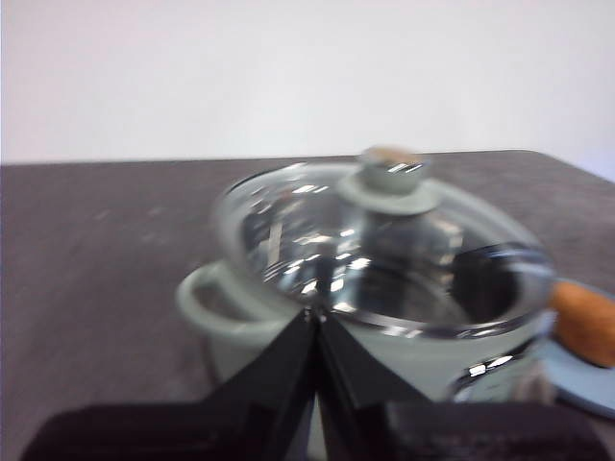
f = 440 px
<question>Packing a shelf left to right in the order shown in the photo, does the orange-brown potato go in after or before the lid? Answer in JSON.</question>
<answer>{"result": "after"}</answer>
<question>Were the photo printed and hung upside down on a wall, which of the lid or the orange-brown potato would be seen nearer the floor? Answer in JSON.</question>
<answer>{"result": "the lid"}</answer>
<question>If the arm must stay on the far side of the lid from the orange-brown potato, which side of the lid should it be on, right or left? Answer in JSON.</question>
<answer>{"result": "left"}</answer>
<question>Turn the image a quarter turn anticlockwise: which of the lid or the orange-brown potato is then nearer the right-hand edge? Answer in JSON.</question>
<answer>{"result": "the orange-brown potato"}</answer>
